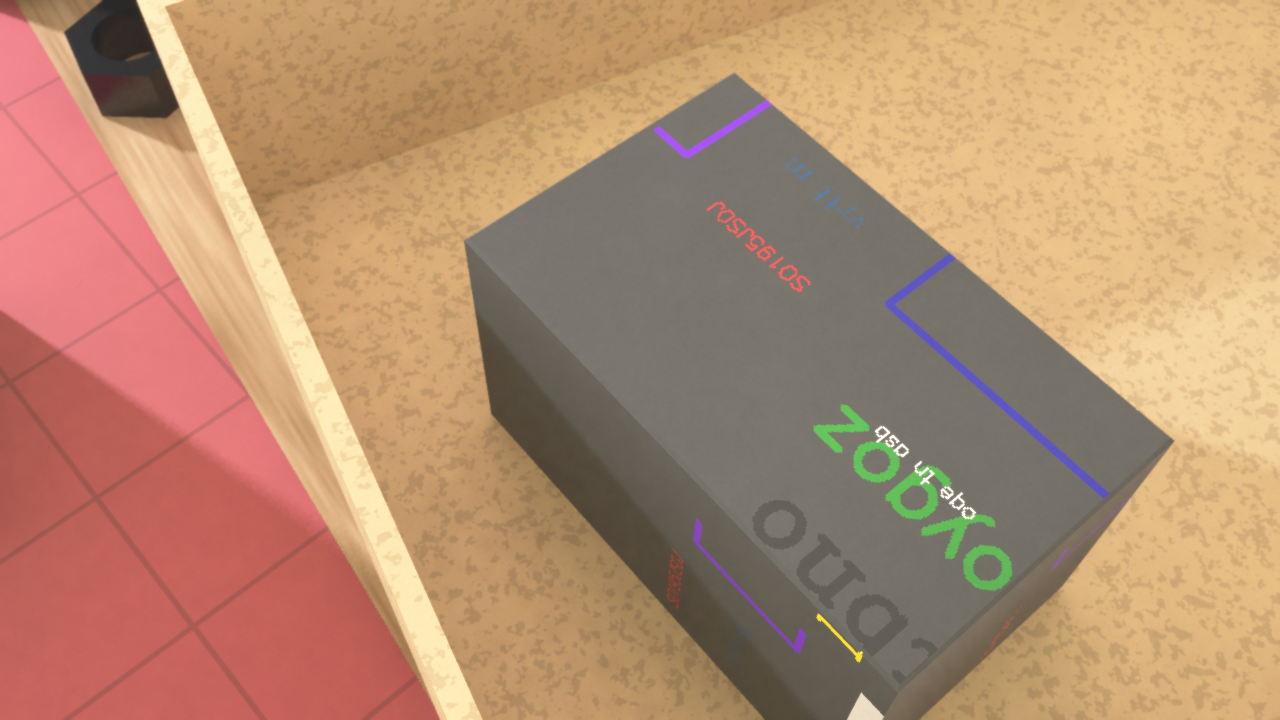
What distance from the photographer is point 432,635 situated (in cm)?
21.1

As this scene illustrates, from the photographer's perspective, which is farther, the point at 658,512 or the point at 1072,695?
the point at 1072,695

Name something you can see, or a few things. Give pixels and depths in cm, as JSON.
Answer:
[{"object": "box", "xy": [796, 411], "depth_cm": 23.6}]

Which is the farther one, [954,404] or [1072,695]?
[1072,695]

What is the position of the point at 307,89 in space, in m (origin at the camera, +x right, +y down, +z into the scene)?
(-0.084, -0.068, 0.326)

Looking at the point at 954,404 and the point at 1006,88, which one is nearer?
the point at 954,404

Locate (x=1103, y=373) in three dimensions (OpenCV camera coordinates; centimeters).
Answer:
(11.7, 0.3, 32.5)

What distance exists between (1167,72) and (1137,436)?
190 mm

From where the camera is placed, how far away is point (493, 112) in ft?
1.195

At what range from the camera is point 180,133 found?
36.6 centimetres

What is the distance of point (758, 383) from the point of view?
9.39 inches

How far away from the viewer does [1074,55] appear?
0.385m

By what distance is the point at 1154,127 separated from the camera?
1.215ft

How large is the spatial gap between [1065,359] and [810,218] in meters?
0.057

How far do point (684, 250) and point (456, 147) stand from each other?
0.128m

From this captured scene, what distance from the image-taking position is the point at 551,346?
0.250 metres

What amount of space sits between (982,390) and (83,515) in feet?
0.681

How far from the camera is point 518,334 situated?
26.2 cm
